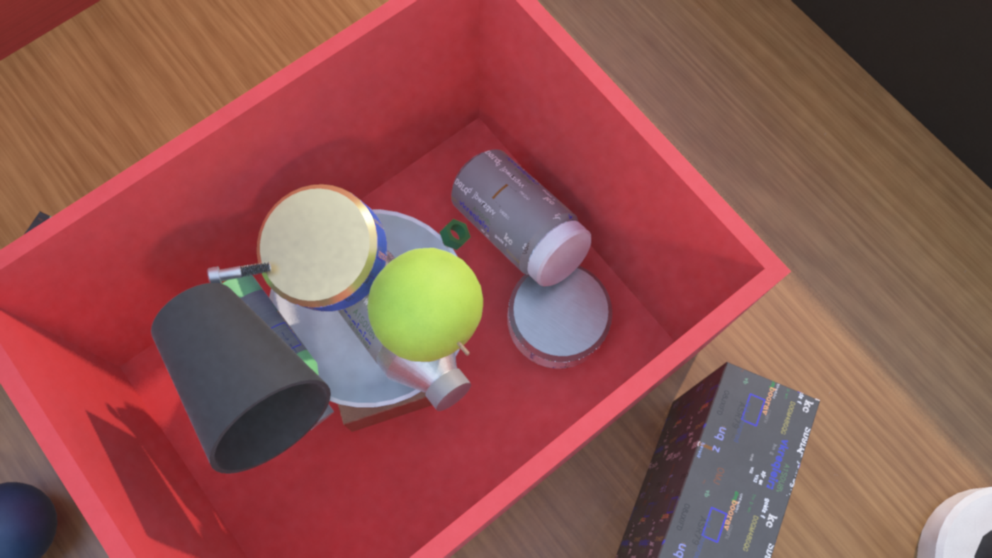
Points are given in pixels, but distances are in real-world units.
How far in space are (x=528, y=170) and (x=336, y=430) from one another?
27.9cm

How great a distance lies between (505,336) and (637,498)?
0.169 m

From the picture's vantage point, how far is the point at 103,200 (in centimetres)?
50.5

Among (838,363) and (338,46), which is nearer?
(338,46)

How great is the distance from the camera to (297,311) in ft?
2.122

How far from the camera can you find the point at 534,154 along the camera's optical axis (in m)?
0.709

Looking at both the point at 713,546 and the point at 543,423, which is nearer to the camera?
the point at 713,546

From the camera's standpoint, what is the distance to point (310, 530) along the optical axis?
2.154 ft

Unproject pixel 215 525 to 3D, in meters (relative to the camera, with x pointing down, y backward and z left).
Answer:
(0.185, -0.626, 0.211)

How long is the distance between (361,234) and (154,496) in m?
0.217

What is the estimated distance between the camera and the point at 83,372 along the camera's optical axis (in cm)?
58.8

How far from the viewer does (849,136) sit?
2.541ft

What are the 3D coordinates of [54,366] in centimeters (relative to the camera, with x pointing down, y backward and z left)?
(5.6, -53.9, 28.4)

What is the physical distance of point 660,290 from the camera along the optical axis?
2.178 feet

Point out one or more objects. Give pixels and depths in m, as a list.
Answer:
- bolt (237, 272): 0.553 m
- can (560, 319): 0.677 m

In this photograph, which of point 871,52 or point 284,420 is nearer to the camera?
point 284,420

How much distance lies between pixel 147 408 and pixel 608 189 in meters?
0.410

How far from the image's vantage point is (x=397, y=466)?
673 mm
